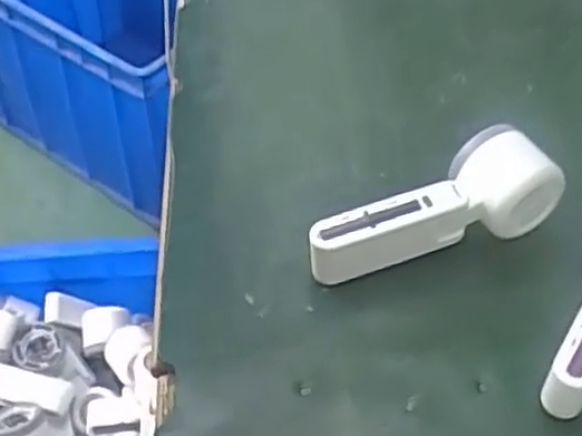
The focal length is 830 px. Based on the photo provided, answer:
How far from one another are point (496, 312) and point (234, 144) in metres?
0.212

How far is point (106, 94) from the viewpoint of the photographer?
1.373 meters

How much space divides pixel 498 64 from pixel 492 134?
0.177 metres

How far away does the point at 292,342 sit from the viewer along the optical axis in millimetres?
492

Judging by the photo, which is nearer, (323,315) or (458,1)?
(323,315)

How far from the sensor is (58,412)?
926mm

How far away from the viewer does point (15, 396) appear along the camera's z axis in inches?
36.40

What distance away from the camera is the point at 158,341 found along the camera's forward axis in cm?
48.5

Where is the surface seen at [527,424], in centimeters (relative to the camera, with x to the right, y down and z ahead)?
(13.1, 11.4, 45.2)

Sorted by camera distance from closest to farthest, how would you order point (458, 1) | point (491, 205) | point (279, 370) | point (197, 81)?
1. point (279, 370)
2. point (491, 205)
3. point (197, 81)
4. point (458, 1)

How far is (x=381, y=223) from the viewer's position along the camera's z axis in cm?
50.1

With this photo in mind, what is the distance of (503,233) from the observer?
539 millimetres

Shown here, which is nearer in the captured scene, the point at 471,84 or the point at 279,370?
the point at 279,370

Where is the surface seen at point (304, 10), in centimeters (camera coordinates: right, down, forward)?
(1.3, -19.7, 79.2)

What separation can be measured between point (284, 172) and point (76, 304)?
52.3cm

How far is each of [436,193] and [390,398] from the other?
13.1 cm

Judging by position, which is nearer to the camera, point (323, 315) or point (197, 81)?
point (323, 315)

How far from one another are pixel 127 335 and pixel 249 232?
1.569 ft

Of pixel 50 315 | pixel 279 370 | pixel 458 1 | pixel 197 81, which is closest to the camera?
pixel 279 370

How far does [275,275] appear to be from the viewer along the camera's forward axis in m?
0.518

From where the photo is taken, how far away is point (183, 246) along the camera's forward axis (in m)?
0.529

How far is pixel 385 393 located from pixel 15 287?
0.705 meters

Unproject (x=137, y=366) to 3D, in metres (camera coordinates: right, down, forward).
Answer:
(-0.171, 0.166, 0.920)
